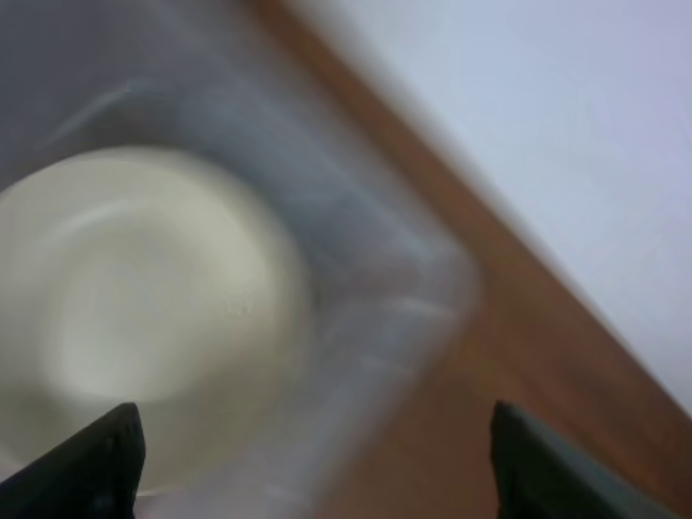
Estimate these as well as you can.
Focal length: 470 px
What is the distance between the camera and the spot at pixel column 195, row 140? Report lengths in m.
Roughly 0.381m.

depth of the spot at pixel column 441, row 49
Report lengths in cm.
Roughly 38.0cm.

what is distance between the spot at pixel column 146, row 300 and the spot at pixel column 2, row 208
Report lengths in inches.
Roughly 4.4in.

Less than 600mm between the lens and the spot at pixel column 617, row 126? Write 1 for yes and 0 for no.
1

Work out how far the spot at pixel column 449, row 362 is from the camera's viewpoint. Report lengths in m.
Roughly 0.428m.

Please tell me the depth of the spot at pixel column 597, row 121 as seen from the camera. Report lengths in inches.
Roughly 13.7in.

